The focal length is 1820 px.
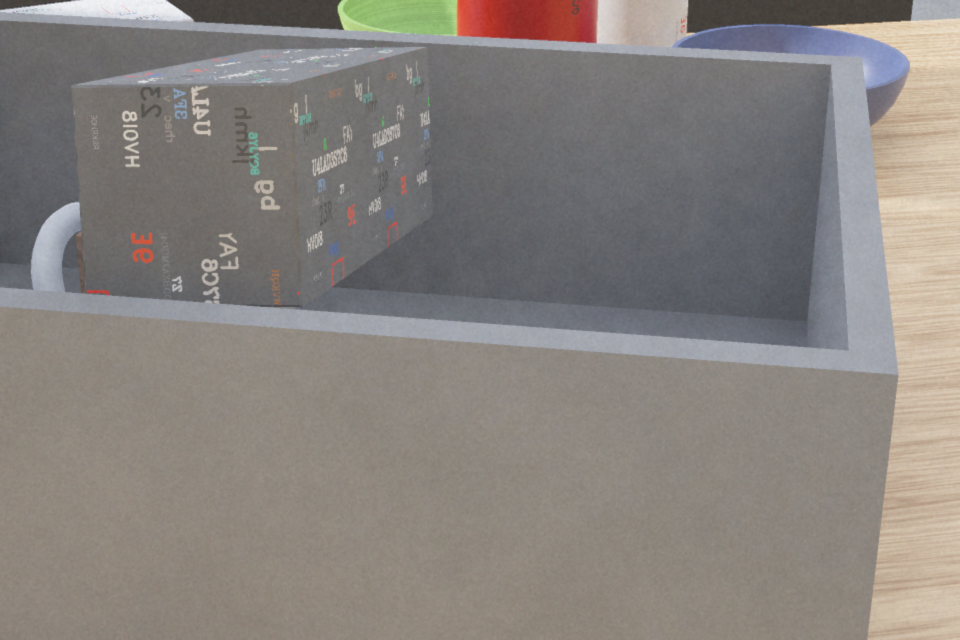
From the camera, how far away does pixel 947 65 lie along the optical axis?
1.167 m

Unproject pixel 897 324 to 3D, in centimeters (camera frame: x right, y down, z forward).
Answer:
(18.6, 0.2, 81.0)

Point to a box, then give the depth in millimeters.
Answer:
(251,173), 545 millimeters

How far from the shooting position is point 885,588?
2.026 feet

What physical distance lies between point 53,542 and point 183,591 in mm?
43

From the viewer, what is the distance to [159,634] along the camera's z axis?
568mm

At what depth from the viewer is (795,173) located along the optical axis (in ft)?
2.537

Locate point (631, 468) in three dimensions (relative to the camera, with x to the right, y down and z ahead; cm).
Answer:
(4.3, 4.2, 51.7)

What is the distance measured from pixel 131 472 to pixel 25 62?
1.059 feet

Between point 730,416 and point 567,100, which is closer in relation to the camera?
point 730,416

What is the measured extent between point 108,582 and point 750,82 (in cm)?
35.1

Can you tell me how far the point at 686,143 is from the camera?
0.775 metres

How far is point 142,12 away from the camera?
0.970 metres

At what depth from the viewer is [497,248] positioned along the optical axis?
0.809 meters

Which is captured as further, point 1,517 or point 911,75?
point 911,75

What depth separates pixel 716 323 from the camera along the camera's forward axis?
0.798 metres

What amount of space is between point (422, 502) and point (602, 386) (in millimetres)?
67
